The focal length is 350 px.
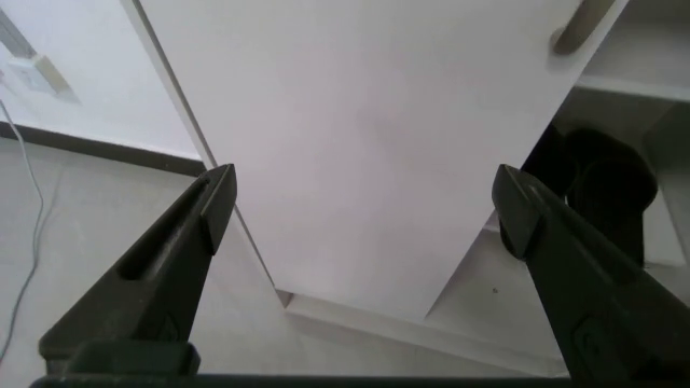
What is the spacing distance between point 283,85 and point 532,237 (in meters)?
0.227

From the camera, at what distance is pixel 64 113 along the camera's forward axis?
35.53 inches

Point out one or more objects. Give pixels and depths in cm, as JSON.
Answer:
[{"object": "closed door", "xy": [367, 140], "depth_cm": 30.8}, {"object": "handle", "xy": [589, 24], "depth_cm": 19.2}]

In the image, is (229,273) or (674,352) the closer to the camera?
(674,352)

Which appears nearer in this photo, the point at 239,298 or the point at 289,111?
the point at 289,111

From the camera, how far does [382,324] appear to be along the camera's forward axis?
791 millimetres

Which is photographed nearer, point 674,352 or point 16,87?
point 674,352

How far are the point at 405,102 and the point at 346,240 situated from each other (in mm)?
244

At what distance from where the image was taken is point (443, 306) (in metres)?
0.664

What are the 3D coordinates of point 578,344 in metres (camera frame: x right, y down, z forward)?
(0.056, 0.037, 0.083)

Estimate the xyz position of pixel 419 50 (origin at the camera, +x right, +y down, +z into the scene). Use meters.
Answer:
(0.050, -0.093, 0.233)

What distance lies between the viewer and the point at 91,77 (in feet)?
2.544

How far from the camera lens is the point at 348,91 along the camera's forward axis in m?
0.270

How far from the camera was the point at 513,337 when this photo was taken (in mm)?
634

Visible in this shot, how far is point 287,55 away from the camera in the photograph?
25.6cm

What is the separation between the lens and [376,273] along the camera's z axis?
531mm

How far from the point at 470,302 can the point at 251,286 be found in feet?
1.621

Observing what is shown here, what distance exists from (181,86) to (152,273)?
0.857 feet
